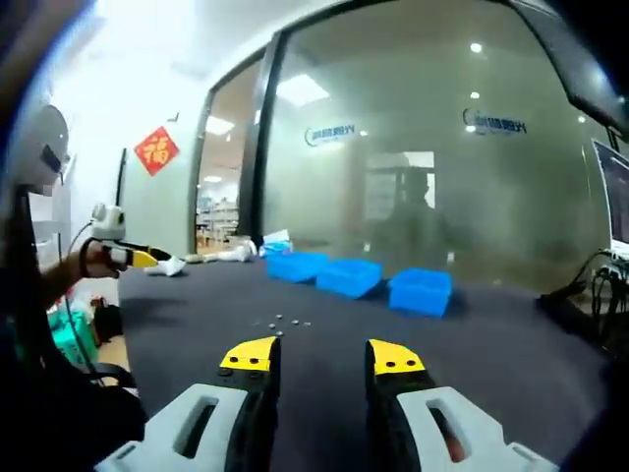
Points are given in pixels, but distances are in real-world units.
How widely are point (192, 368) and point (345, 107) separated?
91.5cm

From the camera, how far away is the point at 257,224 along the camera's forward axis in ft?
3.378

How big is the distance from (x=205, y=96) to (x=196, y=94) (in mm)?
112

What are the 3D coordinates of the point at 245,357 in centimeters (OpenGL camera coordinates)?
(-3.4, -5.0, -7.6)

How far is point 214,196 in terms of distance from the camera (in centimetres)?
146.0

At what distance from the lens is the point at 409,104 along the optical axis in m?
0.577

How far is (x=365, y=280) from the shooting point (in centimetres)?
44.0

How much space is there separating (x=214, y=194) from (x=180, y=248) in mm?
582

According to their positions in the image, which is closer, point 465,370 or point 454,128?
point 465,370

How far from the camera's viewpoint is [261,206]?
1.020 m

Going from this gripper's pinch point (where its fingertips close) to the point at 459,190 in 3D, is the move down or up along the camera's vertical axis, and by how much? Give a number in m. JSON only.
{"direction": "up", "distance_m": 0.216}

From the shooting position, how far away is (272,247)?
830mm

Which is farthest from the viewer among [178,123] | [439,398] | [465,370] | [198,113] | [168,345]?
[198,113]

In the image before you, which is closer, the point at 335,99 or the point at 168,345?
the point at 168,345

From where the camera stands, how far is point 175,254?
1.467 m

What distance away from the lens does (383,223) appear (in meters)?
0.681

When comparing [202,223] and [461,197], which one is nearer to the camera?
[461,197]

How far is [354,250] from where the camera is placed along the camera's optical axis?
75.1 centimetres

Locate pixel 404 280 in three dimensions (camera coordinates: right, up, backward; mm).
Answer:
(185, -88, -449)

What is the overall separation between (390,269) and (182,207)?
1.706 metres

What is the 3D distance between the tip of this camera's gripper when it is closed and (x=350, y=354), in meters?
0.129

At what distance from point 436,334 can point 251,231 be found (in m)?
0.942

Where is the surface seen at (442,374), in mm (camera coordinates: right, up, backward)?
(131, -146, -169)

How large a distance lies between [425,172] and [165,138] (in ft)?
6.293

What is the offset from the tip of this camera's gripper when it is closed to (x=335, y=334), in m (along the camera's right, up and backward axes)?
(0.005, -0.076, -0.148)

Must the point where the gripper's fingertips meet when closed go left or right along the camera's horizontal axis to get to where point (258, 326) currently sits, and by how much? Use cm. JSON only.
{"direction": "left", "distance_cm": 10.9}

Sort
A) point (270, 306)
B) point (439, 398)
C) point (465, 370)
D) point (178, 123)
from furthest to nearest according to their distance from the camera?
point (178, 123) → point (270, 306) → point (465, 370) → point (439, 398)
